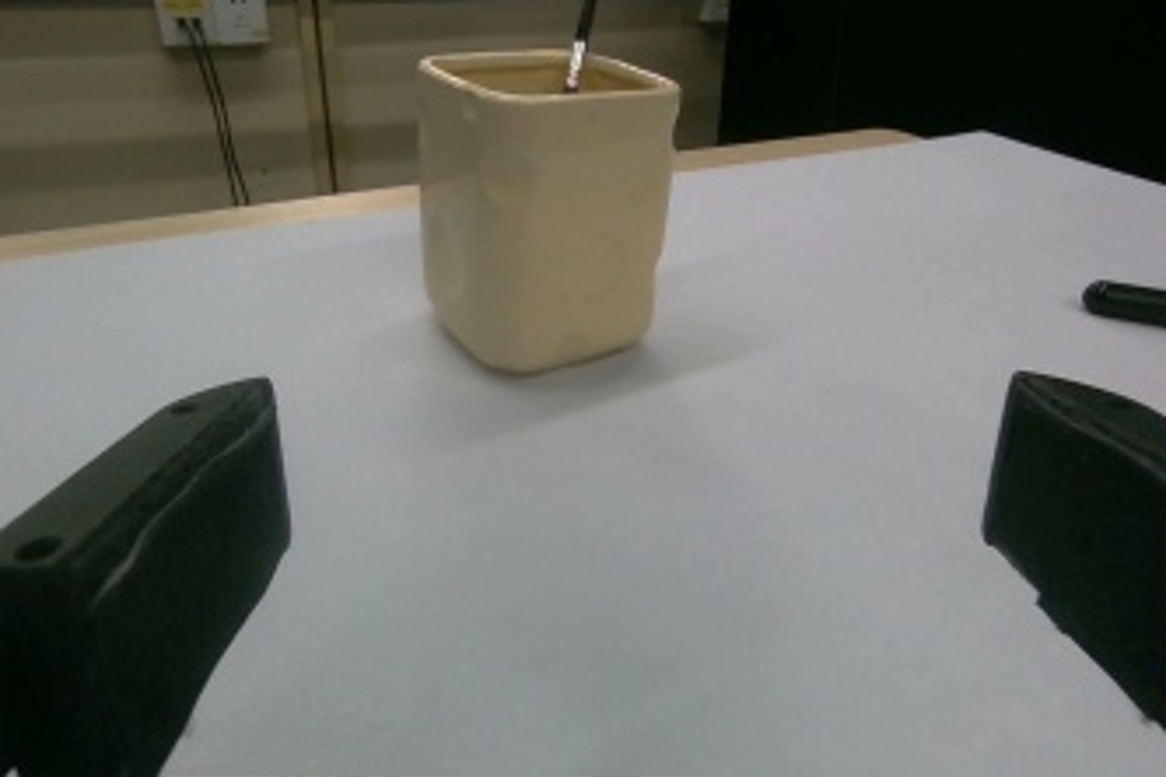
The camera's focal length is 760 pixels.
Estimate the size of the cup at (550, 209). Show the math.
Real size ~ 13.3 cm
Endpoints: (546, 50), (554, 365)
Size in the image = sqrt((554 - 546)**2 + (365 - 50)**2) = 315 px
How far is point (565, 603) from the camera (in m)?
0.209
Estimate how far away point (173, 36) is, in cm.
124.6
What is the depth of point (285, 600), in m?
0.204
